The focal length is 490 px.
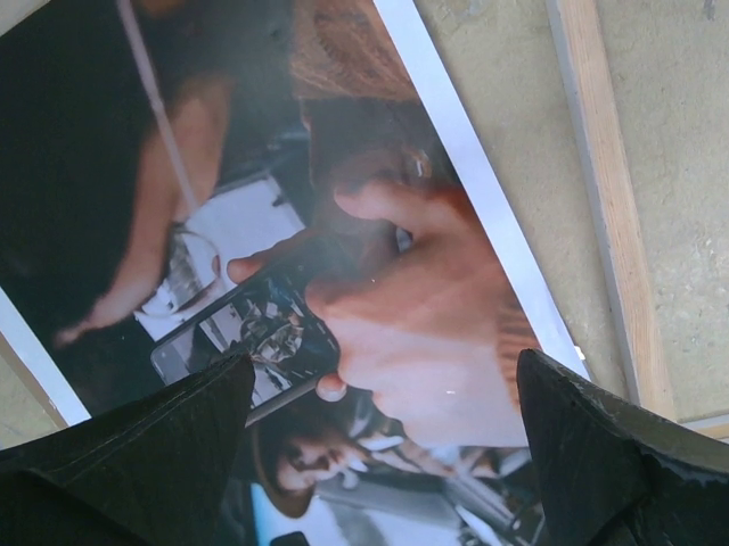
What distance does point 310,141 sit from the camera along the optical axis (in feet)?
0.822

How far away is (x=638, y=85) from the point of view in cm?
22.0

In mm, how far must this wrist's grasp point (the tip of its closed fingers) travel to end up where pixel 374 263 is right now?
115

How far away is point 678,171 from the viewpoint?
8.85 inches

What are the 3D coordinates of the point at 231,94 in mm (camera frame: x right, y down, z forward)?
(-66, -89, 253)

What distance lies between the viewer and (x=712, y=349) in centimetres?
24.1

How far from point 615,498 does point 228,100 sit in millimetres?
243

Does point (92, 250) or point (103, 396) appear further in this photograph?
point (103, 396)

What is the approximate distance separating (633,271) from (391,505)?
19.4cm

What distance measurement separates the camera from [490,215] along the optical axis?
24.0 centimetres

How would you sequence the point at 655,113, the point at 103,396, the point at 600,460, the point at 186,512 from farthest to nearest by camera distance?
the point at 103,396 → the point at 655,113 → the point at 186,512 → the point at 600,460

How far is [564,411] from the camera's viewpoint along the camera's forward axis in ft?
0.332

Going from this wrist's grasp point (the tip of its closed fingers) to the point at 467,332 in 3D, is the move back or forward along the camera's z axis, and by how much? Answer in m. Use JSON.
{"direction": "forward", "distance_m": 0.109}

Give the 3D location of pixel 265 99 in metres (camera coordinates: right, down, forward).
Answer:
(-0.049, -0.087, 0.250)

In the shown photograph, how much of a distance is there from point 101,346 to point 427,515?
218 millimetres

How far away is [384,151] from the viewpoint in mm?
244

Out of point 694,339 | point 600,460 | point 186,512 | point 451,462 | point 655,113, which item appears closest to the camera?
point 600,460

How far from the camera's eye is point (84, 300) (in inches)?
11.69

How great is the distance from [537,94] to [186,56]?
17.5 cm

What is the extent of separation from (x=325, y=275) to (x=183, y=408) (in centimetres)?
16.5

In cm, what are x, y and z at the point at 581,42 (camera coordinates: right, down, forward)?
(10.2, -10.8, 22.1)

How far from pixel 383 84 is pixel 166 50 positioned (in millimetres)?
111

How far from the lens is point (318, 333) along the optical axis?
0.275 meters

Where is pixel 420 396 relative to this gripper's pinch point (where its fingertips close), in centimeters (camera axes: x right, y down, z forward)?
(2.6, 4.3, 12.4)

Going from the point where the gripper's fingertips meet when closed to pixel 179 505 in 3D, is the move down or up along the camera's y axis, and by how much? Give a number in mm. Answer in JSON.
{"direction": "down", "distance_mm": 21}

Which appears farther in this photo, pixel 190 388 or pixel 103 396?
pixel 103 396

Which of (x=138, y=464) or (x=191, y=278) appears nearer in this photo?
(x=138, y=464)
